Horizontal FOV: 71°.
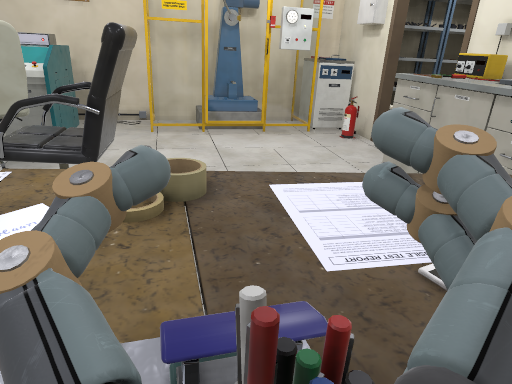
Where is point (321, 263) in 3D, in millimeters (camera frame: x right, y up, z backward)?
(84, -91, -460)

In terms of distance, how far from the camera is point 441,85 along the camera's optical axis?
2401mm

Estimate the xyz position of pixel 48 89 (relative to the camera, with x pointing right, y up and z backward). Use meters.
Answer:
(-1.931, 0.954, -3.350)

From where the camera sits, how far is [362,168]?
3330 millimetres

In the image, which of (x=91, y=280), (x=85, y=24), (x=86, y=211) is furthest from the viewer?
(x=85, y=24)

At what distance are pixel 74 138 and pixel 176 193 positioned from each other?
1597 mm

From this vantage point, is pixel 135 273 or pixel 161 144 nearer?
pixel 135 273

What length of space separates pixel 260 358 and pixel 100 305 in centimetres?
31.4

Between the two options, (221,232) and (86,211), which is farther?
(221,232)

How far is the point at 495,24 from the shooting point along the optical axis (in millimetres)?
2682

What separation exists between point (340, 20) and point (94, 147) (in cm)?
429.5

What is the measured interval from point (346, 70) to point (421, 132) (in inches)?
191.37

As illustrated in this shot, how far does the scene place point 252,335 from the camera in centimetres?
10.6

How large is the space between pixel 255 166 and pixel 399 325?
2891 mm

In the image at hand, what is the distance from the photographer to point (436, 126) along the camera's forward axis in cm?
243.4

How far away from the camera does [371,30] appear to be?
14.034 ft

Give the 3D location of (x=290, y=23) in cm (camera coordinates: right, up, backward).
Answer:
(38.7, 188.9, -403.6)

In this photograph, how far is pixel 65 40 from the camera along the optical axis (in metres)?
4.296

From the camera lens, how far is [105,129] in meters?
1.875

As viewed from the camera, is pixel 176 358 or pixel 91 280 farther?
pixel 91 280

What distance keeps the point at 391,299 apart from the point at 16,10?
16.877ft

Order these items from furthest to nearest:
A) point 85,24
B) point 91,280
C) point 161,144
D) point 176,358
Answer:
point 85,24, point 161,144, point 91,280, point 176,358

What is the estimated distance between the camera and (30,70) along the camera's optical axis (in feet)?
10.724
